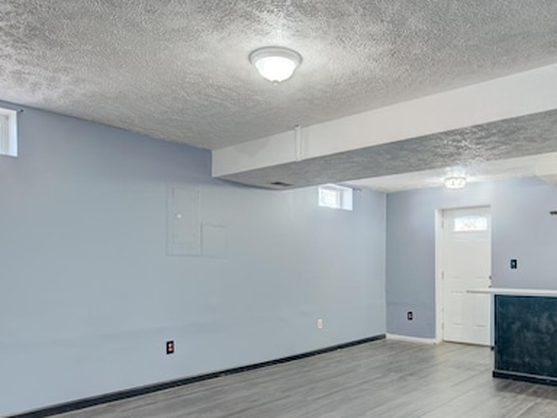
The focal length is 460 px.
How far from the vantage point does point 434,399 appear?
13.0ft

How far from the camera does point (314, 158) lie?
416 cm

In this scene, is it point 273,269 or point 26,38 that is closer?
point 26,38

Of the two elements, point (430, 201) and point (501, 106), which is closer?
point (501, 106)

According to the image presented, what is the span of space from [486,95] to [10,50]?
2.95m

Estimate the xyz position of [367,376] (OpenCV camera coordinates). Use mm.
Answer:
(1009, 1884, 4902)

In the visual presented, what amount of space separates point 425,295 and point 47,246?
5351 millimetres

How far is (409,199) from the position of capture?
7.43 metres

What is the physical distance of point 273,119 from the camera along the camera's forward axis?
404 cm

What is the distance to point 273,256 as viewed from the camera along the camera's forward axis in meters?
5.75

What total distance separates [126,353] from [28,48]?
8.74 ft

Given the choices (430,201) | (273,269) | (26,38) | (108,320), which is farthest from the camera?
(430,201)

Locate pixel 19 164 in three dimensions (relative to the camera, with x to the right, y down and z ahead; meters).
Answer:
(-2.02, -0.33, 3.85)

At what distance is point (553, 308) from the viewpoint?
174 inches

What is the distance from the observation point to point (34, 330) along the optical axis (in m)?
3.76

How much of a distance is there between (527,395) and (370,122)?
299 centimetres

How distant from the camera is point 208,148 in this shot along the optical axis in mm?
5099

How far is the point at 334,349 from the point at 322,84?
432 centimetres

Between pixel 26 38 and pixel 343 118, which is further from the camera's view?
pixel 343 118

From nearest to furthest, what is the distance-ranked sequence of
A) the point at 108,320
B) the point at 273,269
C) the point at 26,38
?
1. the point at 26,38
2. the point at 108,320
3. the point at 273,269

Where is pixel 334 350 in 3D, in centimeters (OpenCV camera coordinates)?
(82, 205, 639)

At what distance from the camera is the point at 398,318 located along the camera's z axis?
24.0ft

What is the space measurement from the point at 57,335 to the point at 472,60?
3750 millimetres
